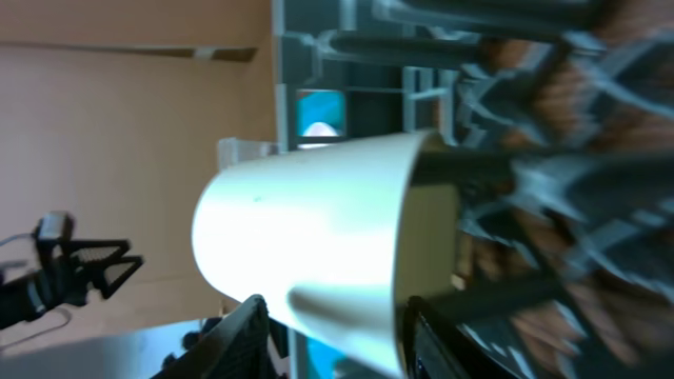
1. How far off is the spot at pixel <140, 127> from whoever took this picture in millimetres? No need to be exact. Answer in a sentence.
The z-distance from the camera to the spot at pixel <140, 127> is 997 millimeters.
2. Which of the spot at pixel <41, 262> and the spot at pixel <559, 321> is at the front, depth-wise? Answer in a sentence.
Between the spot at pixel <41, 262> and the spot at pixel <559, 321>, the one that comes first in depth is the spot at pixel <559, 321>.
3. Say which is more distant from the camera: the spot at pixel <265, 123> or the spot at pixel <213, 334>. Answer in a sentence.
Of the spot at pixel <265, 123> and the spot at pixel <213, 334>, the one with the larger depth is the spot at pixel <265, 123>.
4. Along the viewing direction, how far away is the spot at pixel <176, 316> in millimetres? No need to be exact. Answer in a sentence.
The spot at pixel <176, 316> appears at a camera distance of 1071 millimeters.
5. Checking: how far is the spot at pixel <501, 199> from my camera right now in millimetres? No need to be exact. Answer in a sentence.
The camera depth at the spot at pixel <501, 199> is 158 millimeters.
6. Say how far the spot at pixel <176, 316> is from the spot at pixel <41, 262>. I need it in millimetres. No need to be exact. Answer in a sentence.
The spot at pixel <176, 316> and the spot at pixel <41, 262> sit about 701 millimeters from each other.
